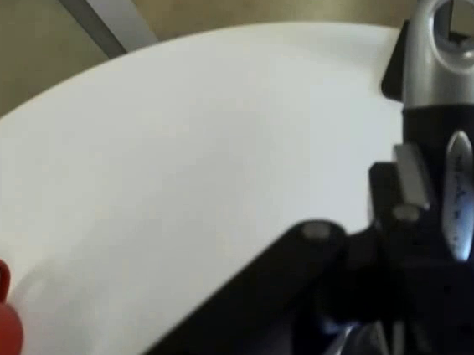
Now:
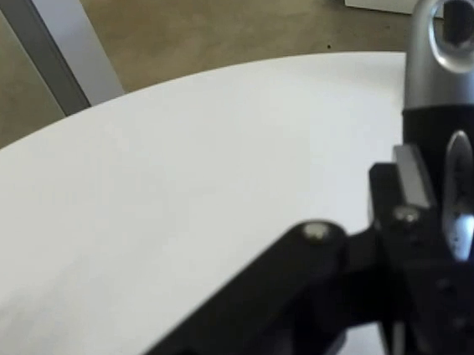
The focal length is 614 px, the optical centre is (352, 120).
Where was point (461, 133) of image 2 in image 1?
moved
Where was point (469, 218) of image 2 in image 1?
moved
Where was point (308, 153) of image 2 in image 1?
[290, 136]
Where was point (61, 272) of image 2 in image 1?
[81, 240]
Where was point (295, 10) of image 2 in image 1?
out of view
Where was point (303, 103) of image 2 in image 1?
[288, 79]
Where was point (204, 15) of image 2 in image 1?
out of view
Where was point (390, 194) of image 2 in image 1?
on the gripper
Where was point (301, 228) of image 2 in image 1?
on the gripper
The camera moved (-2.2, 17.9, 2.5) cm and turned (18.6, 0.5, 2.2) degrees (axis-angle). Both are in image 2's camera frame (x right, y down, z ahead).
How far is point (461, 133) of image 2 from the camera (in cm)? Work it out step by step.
Match in image 1: it moved, so can't triangulate
Estimated depth ≈ 16.1 cm
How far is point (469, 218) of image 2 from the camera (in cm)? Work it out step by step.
Match in image 1: it moved, so can't triangulate
Estimated depth ≈ 16.2 cm
